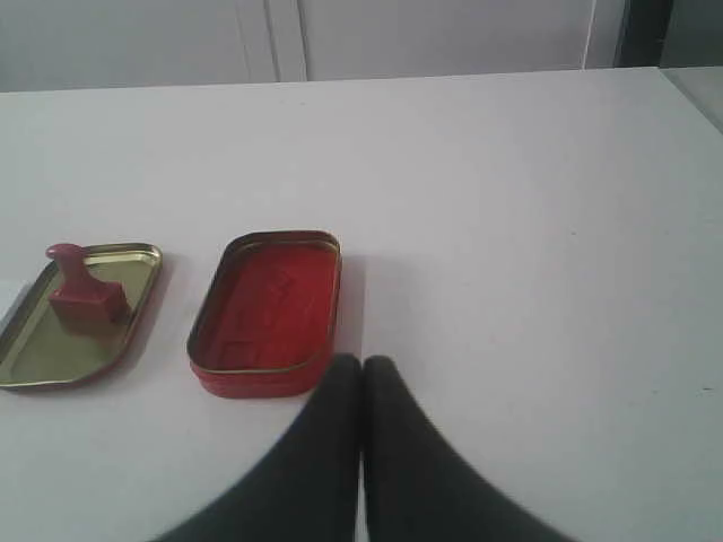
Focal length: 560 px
farther target (the spot at pixel x=83, y=123, the stamp seen at x=83, y=291): The spot at pixel x=83, y=123
which farther the spot at pixel x=469, y=211 or the spot at pixel x=566, y=516: The spot at pixel x=469, y=211
3D dist the spot at pixel x=115, y=283 to the stamp seen at x=83, y=291: 0.02 meters
estimated depth of the spot at pixel x=115, y=283: 0.39 meters
more distant of the spot at pixel x=160, y=184 / the spot at pixel x=530, y=63: The spot at pixel x=530, y=63
